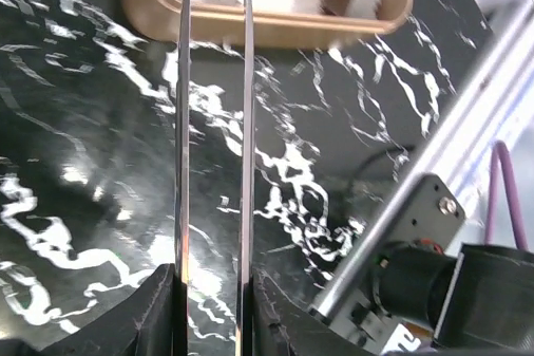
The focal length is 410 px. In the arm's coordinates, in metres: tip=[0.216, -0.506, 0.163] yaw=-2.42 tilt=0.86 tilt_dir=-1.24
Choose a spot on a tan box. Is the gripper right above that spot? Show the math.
Tan box: pixel (151, 10)
Where the gripper would land: (128, 232)
Offset right in the image: about 0.004 m
Offset up in the image: about 0.133 m
Image right, in the arm's axes = (cos(yaw), sin(yaw)) = (cos(-2.42), sin(-2.42)) = (-0.751, -0.661)
Image up, in the arm's axes = (-sin(yaw), cos(yaw)) = (0.661, -0.751)
Move = offset right * image right + offset up * image up = 0.004 * (-0.751, -0.661) + 0.133 * (0.661, -0.751) = (0.085, -0.103) m
Target = tip + move = (0.216, -0.506) + (0.085, -0.103) = (0.301, -0.609) m
Distance to move = sqrt(0.085^2 + (-0.103)^2) = 0.134 m
Lined up (within 0.02 m)? 0.134 >= 0.02, so no
